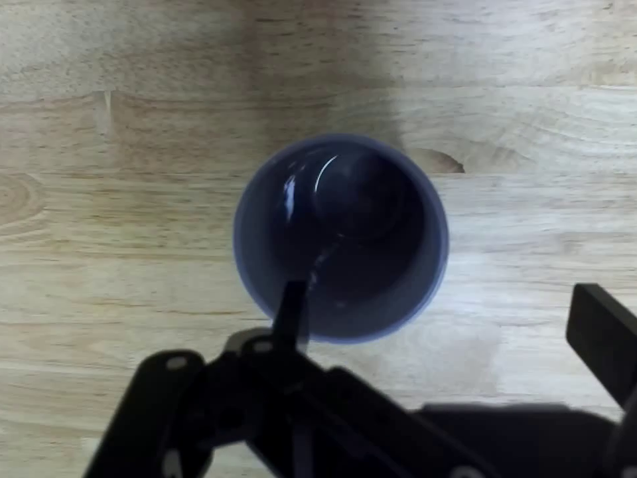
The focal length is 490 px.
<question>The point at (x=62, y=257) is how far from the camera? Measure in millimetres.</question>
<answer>About 352 millimetres.</answer>
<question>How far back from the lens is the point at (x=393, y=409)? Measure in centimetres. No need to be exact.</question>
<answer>About 9 centimetres.</answer>
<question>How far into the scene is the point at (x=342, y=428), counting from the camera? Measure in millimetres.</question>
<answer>About 83 millimetres.</answer>
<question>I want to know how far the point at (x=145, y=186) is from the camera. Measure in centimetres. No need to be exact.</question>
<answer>About 33 centimetres.</answer>
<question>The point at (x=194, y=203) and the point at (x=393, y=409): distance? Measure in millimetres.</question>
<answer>About 264 millimetres.</answer>
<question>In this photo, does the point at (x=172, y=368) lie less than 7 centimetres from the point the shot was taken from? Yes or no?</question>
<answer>No.</answer>
